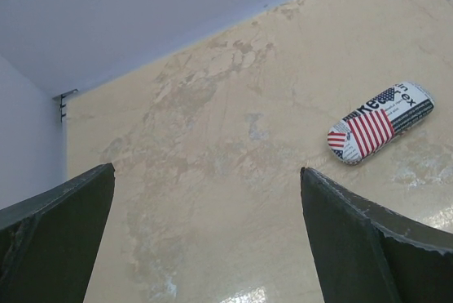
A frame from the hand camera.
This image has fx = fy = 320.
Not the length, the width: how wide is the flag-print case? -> ~6.1 cm
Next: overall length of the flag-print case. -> ~15.5 cm
